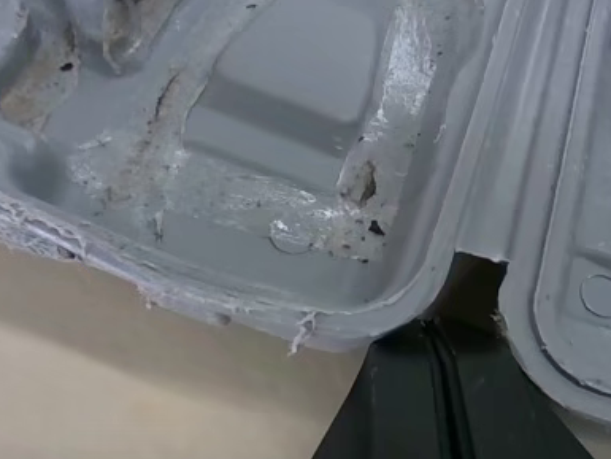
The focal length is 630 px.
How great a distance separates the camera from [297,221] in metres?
0.11

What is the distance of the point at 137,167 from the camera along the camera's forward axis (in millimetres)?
110

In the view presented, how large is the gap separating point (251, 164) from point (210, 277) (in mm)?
31

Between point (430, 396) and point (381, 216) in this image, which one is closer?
point (430, 396)

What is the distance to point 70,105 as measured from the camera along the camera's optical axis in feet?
0.37

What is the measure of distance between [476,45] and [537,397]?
0.200 ft

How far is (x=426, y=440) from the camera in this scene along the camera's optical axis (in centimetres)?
6.2

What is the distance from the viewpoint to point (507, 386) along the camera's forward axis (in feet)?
0.23

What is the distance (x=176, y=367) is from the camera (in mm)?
112

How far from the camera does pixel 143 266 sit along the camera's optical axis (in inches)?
3.30

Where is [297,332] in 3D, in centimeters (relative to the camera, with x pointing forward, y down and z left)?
(8.0, 1.3, 0.1)

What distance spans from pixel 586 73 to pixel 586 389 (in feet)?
0.18

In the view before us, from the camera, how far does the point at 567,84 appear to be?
3.92 inches

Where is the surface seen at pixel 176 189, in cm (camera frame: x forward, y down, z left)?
(10.9, -0.6, 2.2)

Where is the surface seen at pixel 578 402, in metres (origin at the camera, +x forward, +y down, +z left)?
(0.075, 0.022, -0.035)

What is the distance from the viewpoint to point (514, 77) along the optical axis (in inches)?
3.91

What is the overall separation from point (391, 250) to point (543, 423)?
0.04 metres

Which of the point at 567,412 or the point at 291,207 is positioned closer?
the point at 567,412

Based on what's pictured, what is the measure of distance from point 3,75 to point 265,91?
4.1 cm

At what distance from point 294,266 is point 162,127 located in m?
0.03
